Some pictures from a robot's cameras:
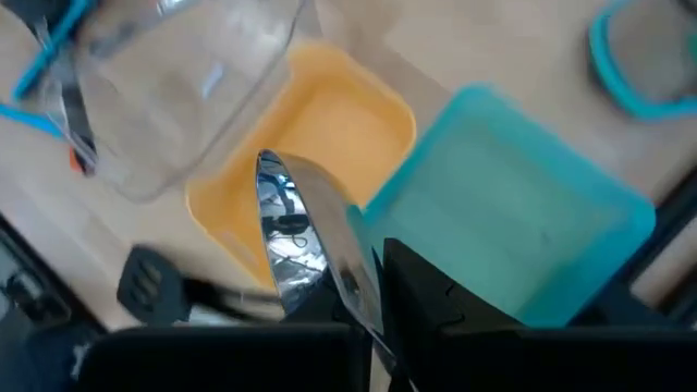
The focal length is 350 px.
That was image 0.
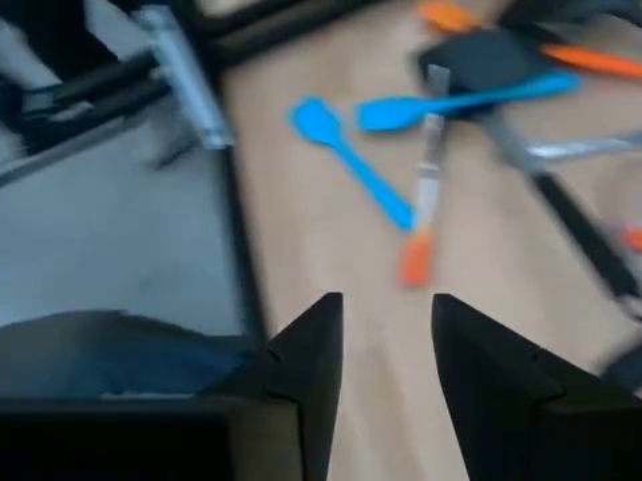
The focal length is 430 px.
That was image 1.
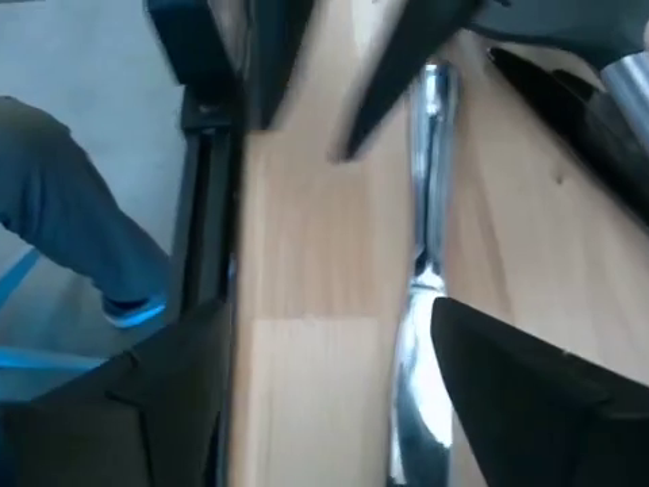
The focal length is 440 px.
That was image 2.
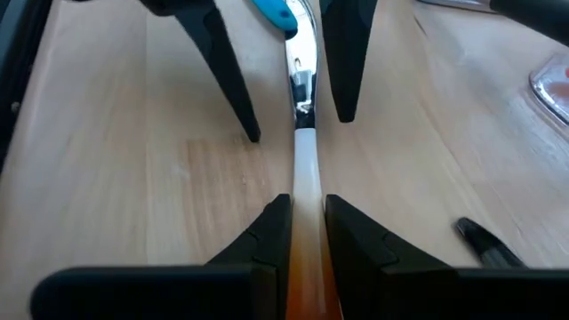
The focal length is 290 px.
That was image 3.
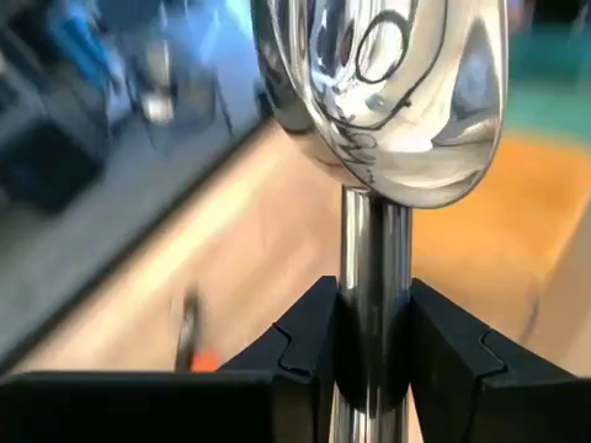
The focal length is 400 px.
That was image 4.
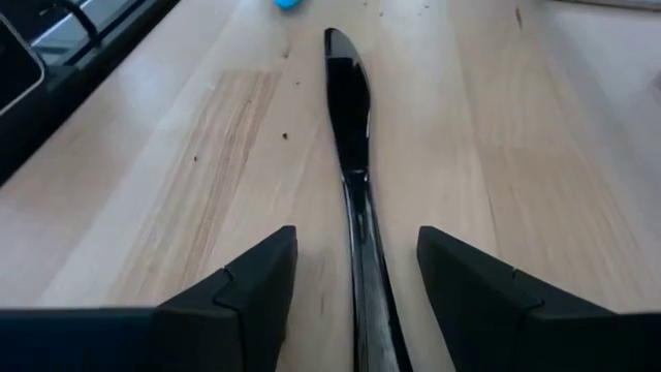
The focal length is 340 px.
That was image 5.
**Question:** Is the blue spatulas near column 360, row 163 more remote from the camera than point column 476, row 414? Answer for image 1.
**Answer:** yes

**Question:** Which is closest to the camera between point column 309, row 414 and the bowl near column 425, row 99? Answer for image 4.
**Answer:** point column 309, row 414

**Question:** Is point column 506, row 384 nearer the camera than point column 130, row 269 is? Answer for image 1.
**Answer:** yes

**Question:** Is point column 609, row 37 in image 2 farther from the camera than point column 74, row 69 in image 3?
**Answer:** yes

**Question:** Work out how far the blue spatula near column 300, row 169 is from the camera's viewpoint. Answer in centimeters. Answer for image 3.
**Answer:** 11.5 centimeters

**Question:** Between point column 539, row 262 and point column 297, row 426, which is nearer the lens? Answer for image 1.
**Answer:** point column 297, row 426

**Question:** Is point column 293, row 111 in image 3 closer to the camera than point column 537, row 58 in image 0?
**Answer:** yes

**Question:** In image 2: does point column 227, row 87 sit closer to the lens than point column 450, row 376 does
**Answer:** no

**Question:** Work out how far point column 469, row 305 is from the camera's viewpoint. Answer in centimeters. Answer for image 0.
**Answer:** 6.5 centimeters

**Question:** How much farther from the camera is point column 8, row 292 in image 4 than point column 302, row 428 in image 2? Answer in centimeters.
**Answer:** 221.4 centimeters

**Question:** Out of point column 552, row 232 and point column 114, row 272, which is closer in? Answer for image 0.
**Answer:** point column 552, row 232

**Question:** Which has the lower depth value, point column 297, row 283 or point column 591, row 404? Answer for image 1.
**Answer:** point column 591, row 404

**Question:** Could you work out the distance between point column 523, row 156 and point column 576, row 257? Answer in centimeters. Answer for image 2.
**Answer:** 4.7 centimeters

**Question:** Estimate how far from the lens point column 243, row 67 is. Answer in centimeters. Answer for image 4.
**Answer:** 296.0 centimeters

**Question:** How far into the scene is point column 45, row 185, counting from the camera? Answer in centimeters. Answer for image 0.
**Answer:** 46.2 centimeters

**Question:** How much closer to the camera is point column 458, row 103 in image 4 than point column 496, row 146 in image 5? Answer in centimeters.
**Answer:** 5.5 centimeters

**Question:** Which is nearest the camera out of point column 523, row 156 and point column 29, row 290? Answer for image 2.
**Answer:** point column 523, row 156

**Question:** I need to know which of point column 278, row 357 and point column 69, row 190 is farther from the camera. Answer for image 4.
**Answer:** point column 69, row 190

